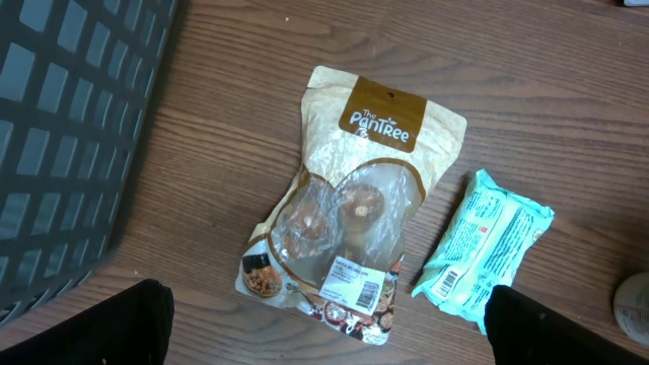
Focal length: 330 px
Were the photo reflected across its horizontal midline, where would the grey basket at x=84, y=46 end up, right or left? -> left
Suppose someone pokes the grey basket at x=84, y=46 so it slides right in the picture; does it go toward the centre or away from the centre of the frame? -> toward the centre
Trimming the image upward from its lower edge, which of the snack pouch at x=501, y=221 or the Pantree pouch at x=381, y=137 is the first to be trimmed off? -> the snack pouch
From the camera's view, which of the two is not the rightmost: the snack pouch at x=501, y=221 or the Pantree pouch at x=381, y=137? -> the Pantree pouch
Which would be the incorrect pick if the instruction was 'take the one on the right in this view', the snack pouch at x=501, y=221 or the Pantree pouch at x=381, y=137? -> the Pantree pouch
